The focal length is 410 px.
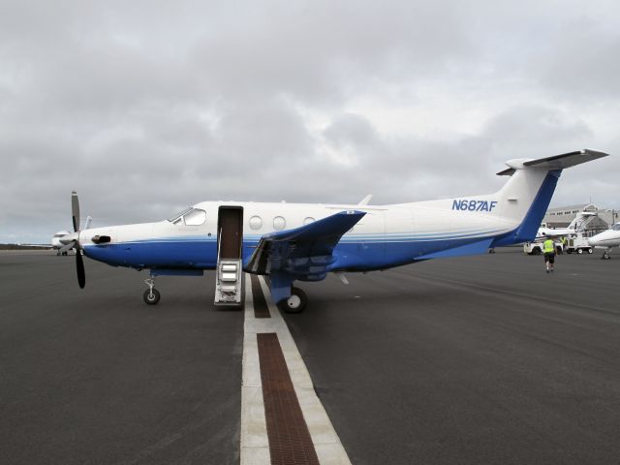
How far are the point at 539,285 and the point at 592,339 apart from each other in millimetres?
8767

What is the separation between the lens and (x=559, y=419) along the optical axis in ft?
11.6

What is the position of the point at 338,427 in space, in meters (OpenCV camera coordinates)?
(0.24, 1.61, 3.34)

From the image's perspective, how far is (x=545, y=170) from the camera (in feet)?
41.6

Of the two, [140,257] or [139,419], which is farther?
[140,257]

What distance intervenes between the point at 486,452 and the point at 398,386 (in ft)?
4.84

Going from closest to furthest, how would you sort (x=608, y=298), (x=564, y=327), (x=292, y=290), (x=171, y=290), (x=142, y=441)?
(x=142, y=441) → (x=564, y=327) → (x=292, y=290) → (x=608, y=298) → (x=171, y=290)

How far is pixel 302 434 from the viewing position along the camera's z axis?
10.5 ft

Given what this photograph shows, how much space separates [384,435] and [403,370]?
1816 millimetres

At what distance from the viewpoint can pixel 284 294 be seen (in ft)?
29.7

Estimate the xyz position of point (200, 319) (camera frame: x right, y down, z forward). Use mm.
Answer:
(-2274, 1793, 8383)

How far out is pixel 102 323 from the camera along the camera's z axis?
7.87 m

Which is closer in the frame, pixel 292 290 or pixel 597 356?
pixel 597 356

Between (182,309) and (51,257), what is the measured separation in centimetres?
4118

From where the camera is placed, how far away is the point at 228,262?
923 centimetres

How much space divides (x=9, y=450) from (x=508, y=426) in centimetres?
388

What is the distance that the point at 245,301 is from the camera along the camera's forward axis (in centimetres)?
1104

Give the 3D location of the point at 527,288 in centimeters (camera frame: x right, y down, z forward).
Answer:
(736, 189, 1372)

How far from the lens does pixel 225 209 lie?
10.7 meters

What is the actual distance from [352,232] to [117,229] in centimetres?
610

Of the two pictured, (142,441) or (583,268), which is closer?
(142,441)

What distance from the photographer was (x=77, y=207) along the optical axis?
10.4 m

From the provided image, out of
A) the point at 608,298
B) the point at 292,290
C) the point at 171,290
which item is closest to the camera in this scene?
the point at 292,290
